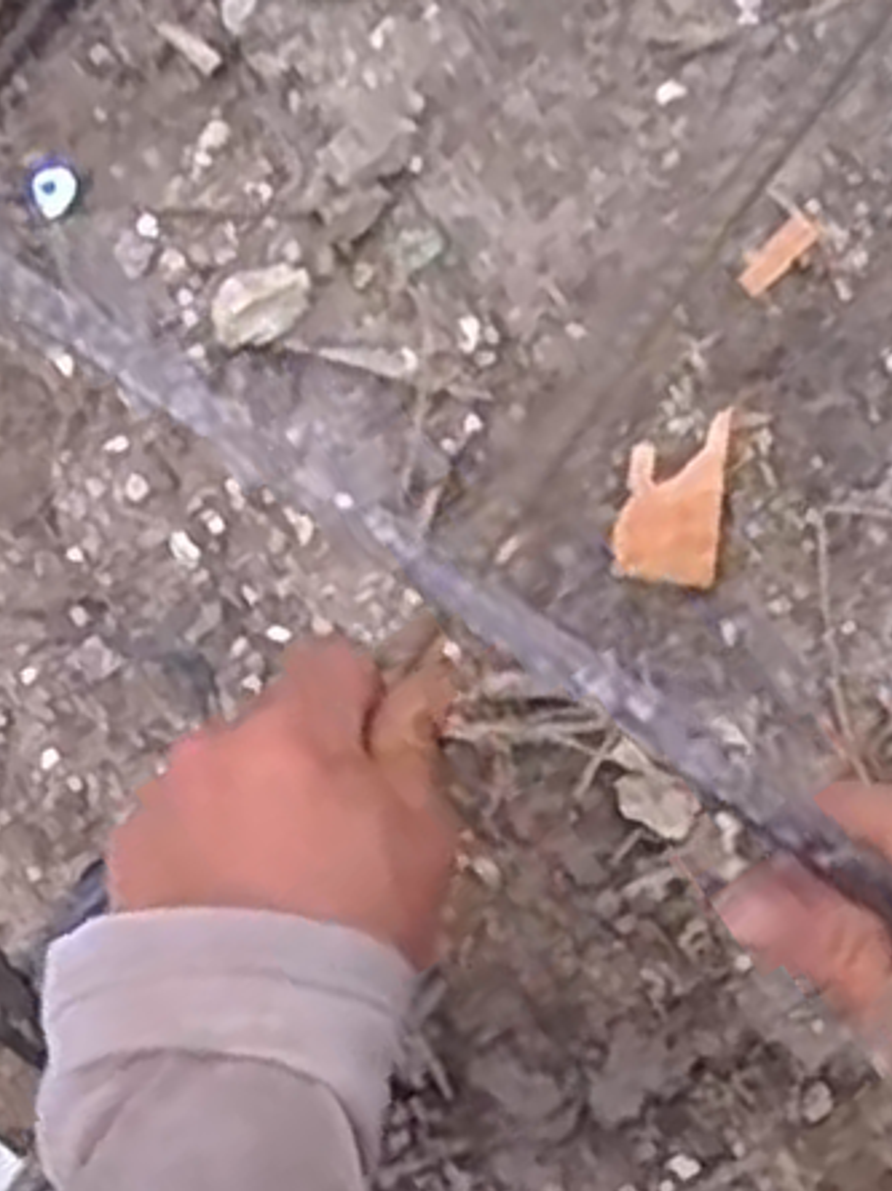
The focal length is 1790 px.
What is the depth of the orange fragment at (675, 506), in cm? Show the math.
Opposite edges: (724, 408), (703, 590)
Actual size ≈ 5.9 cm
Size in the image = √((724 − 703)² + (590 − 408)²) = 183 px
Depth = focal length × actual size ÷ size in the image = 1790 × 5.9 ÷ 183 = 57.7 cm
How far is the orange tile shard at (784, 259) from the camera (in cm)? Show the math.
Opposite edges: (744, 291), (814, 220)
Actual size ≈ 3.2 cm
Size in the image = √((814 − 744)² + (291 − 220)²) = 100 px
Depth = focal length × actual size ÷ size in the image = 1790 × 3.2 ÷ 100 = 57.3 cm
